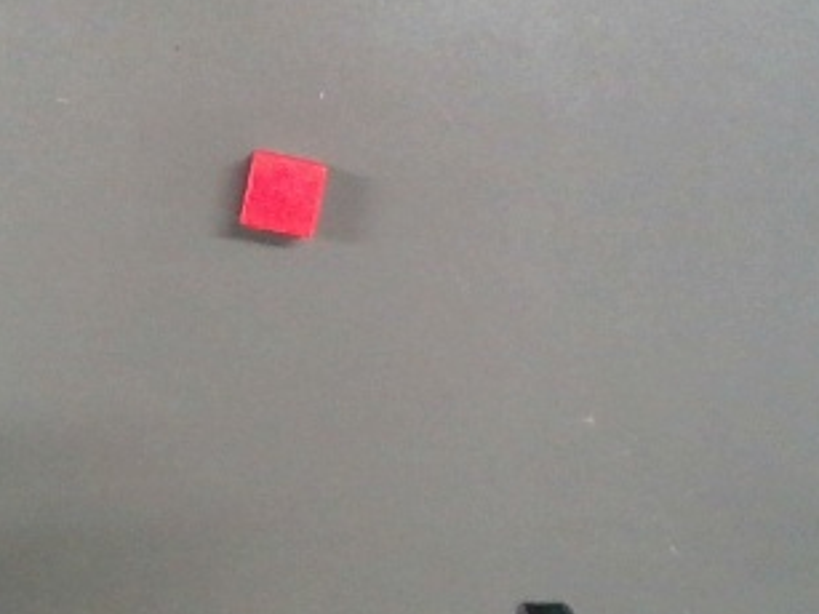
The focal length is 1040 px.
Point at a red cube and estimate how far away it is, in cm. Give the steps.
Location: (286, 185)
Endpoints: (245, 187), (321, 203)
Apparent size = sqrt((321 - 245)^2 + (203 - 187)^2) = 78 px
Physical size: about 3.8 cm
Distance from the camera = focal length * physical size / apparent size = 1040 * 3.8 / 78 = 50.7 cm
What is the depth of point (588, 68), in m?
0.519
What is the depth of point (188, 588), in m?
0.555
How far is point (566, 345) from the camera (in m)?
0.537
